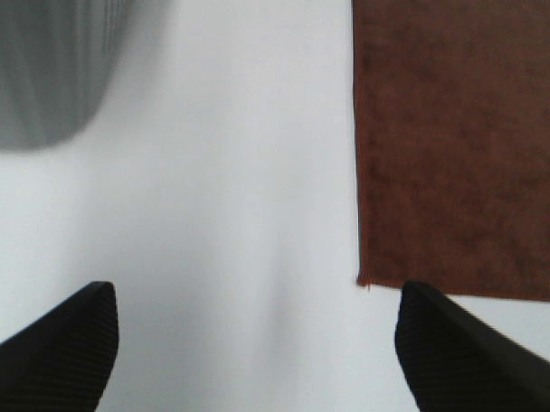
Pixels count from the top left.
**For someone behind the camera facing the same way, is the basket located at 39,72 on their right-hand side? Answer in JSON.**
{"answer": "no"}

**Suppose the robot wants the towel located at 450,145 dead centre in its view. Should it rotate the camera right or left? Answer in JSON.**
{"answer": "right"}

